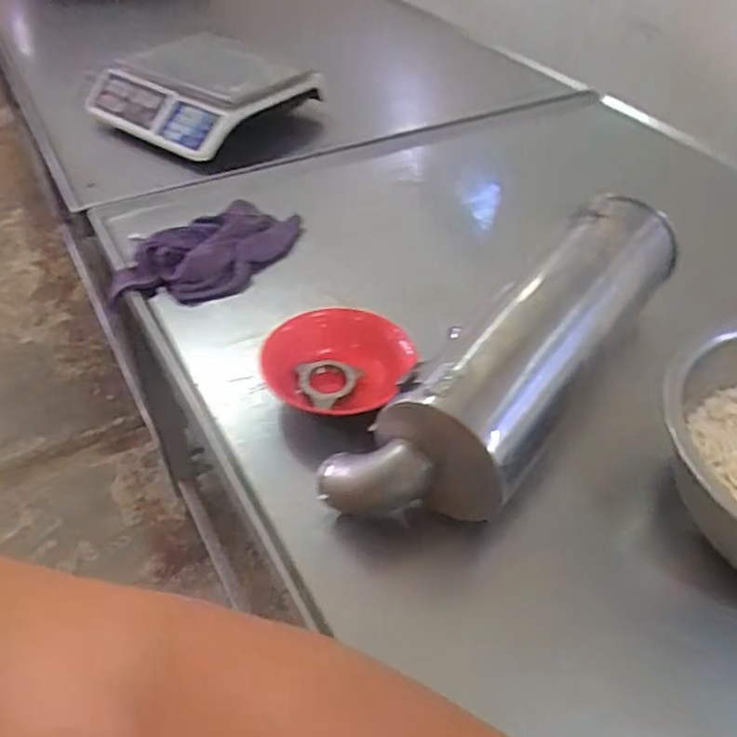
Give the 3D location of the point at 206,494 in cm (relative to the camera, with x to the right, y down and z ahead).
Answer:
(-36.6, 28.4, 148.7)

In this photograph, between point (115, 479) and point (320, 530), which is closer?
point (320, 530)

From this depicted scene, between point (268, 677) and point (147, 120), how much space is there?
110.8 cm

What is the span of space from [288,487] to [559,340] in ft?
1.05

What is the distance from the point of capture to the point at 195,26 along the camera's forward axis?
4.220 ft

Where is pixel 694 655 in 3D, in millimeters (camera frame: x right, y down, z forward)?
(288, 253, 582)

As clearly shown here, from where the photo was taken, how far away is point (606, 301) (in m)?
0.74

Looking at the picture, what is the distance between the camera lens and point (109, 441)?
5.470ft

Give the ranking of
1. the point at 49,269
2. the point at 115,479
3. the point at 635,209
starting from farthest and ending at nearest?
the point at 49,269
the point at 115,479
the point at 635,209

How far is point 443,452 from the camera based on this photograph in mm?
581

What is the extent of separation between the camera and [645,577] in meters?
0.65

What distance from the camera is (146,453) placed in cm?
161.0

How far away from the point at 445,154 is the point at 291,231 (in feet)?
1.32

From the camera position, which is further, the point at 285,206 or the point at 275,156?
the point at 275,156

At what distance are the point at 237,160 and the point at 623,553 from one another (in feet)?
2.85

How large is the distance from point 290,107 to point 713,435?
1058 millimetres

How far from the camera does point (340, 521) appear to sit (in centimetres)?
65.0

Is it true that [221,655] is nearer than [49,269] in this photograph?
Yes

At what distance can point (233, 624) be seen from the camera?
0.27 metres

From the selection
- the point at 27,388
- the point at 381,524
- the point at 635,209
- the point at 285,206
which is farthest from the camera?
the point at 27,388

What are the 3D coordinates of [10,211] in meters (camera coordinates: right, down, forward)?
(-1.144, -0.501, 2.108)

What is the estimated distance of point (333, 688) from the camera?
0.27m

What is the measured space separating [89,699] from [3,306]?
6.532 ft
